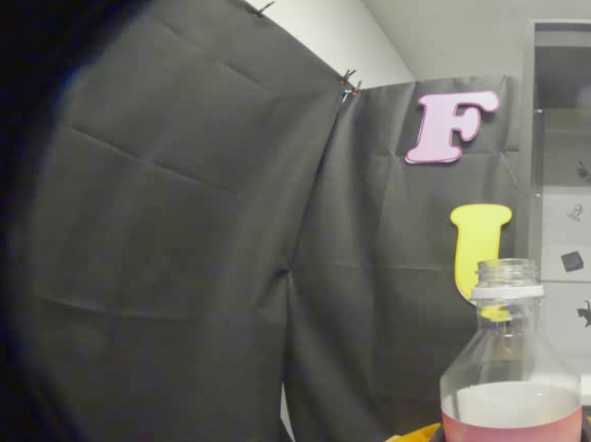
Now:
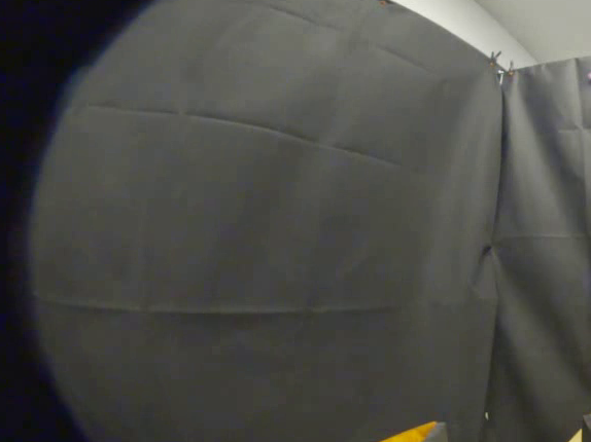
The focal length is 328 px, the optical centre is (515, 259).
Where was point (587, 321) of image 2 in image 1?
[369, 353]
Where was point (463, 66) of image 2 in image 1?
[306, 84]
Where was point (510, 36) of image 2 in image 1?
[395, 53]
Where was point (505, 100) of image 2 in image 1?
[336, 121]
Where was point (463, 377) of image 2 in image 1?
[255, 396]
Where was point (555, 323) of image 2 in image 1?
[340, 352]
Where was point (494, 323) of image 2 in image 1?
[288, 346]
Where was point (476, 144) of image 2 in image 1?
[292, 165]
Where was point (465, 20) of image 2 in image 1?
[350, 34]
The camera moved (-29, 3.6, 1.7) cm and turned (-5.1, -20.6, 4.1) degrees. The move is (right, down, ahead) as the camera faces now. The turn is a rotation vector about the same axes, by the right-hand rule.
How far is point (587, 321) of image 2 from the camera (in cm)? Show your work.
Match in image 1: (369, 353)
Lens distortion: too large to triangulate
Depth ≈ 96.1 cm
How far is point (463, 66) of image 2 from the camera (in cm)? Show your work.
Match in image 1: (306, 84)
Lens distortion: too large to triangulate
Depth ≈ 100.5 cm
